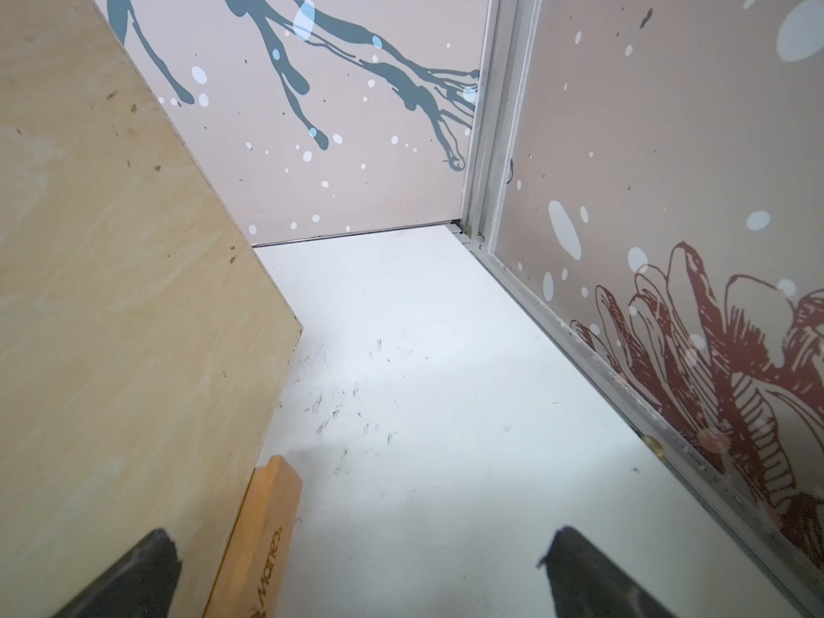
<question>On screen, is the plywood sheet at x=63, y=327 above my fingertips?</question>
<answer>Yes.</answer>
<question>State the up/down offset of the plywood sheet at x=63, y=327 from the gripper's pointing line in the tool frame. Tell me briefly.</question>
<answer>Estimate: 1.6 in up.</answer>
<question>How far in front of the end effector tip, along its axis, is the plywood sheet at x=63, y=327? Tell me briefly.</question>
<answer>Roughly 1.4 in ahead of the tips.</answer>
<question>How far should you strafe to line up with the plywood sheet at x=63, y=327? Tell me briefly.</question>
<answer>Estimate: 3.4 in left.</answer>
